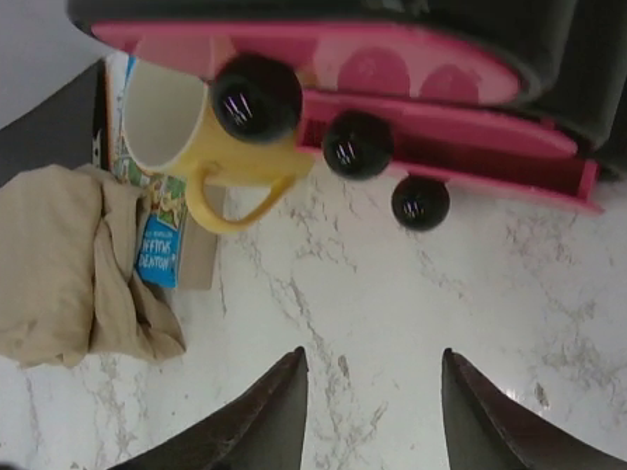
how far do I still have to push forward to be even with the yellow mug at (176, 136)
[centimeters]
19.3 centimeters
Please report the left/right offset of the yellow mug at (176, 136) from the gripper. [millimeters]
left by 115 millimeters
